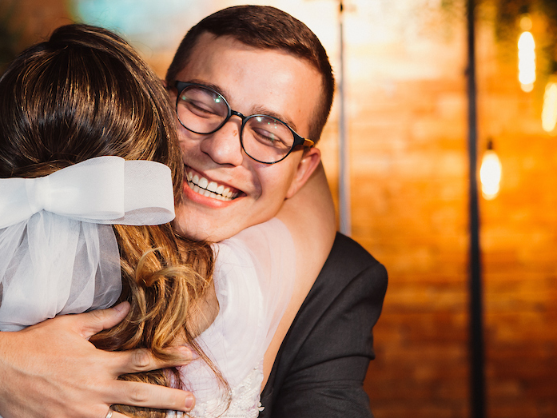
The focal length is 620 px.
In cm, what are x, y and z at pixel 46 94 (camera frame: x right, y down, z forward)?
(-33, -16, 85)

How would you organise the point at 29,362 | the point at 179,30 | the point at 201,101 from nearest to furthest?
the point at 29,362 < the point at 201,101 < the point at 179,30

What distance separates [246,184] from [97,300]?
541 mm

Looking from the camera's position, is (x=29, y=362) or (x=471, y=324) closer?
(x=29, y=362)

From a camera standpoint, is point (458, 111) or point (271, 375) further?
point (458, 111)

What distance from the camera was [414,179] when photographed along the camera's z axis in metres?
3.36

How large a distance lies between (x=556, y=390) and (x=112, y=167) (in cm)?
334

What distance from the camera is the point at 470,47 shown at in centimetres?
325

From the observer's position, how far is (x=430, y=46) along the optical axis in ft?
10.7

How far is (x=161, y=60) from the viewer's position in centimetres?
327

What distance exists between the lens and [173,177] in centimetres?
100

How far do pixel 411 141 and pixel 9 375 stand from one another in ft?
8.96

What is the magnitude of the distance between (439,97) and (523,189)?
0.66 m

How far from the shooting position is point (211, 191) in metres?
1.42

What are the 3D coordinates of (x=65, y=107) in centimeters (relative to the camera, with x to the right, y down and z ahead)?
(-30, -14, 86)

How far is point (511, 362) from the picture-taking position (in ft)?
11.4

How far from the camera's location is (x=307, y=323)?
4.63ft

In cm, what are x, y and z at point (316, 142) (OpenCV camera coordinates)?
(9, -17, 155)

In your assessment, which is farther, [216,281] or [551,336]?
[551,336]

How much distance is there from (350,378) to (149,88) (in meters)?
0.79

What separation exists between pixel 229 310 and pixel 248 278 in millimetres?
78

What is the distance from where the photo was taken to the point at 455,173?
132 inches

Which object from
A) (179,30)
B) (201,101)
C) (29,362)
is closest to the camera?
(29,362)
